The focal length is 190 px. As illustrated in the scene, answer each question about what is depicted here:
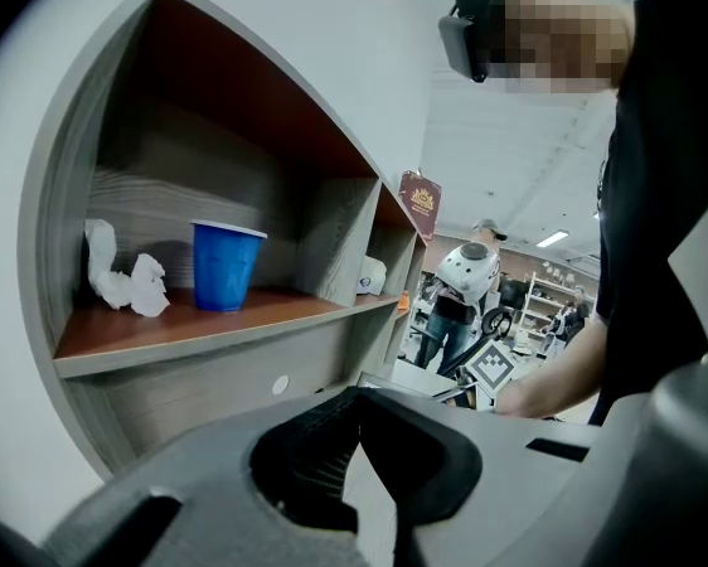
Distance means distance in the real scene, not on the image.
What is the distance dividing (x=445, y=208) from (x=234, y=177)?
4772 millimetres

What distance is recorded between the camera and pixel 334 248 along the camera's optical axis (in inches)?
11.91

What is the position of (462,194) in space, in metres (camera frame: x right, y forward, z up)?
(2.113, 3.246, 1.760)

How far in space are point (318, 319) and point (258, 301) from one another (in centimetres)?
7.5

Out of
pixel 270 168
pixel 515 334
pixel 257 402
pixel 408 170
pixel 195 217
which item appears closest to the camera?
pixel 195 217

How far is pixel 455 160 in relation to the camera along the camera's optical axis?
2.395 m

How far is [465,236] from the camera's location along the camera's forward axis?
4.474 meters

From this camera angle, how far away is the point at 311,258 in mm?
324

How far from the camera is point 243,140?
0.660 feet

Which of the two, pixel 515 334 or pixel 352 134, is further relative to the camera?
pixel 515 334

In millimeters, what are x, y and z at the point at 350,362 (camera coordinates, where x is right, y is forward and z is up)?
(-12, 644, -281)

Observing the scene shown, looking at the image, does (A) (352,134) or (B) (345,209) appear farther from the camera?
(B) (345,209)

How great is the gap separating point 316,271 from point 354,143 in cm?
20.0

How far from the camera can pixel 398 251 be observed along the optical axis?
0.567 m

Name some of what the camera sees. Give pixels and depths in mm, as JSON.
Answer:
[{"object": "blue cup", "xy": [224, 266], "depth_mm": 146}]

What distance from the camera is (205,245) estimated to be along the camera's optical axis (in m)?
0.136

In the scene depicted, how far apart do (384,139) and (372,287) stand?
1.528 feet

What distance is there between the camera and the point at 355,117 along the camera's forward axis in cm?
36.6
